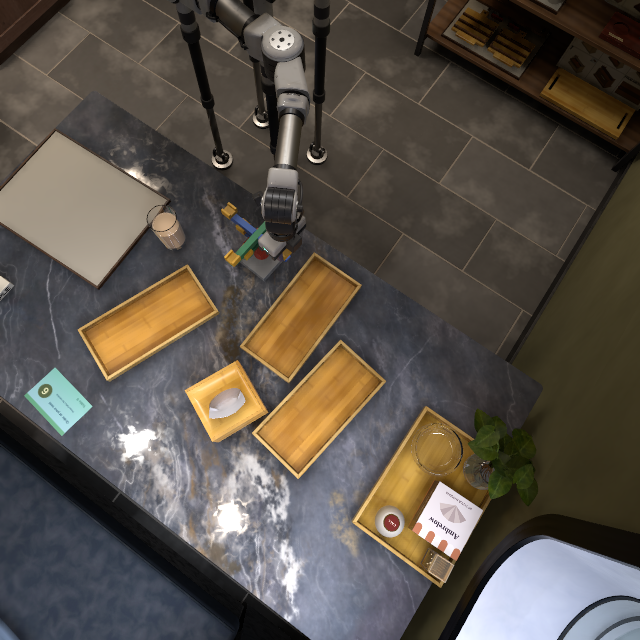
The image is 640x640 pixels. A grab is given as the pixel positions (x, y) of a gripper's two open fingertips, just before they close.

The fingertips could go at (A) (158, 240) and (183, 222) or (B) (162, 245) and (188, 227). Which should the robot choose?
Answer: A

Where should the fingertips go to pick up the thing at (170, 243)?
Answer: [[155, 240], [184, 225]]

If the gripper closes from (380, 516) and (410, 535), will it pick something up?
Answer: No

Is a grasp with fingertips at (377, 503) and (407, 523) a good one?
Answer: No

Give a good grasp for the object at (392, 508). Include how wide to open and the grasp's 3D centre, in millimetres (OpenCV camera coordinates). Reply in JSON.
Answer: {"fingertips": [[381, 538], [396, 503]], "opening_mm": 87, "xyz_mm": [167, 485, 1191]}

